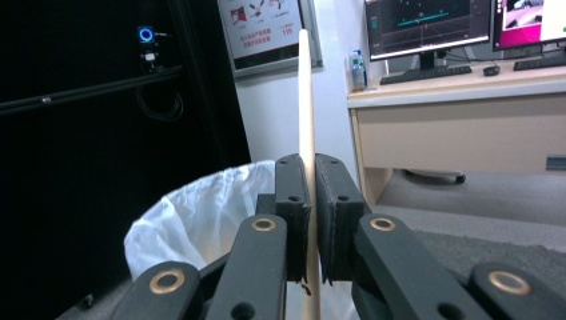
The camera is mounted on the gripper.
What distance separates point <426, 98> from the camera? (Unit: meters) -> 1.29
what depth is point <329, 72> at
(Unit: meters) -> 1.50
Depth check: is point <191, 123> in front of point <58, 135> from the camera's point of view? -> no
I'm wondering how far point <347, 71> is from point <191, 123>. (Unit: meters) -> 0.94
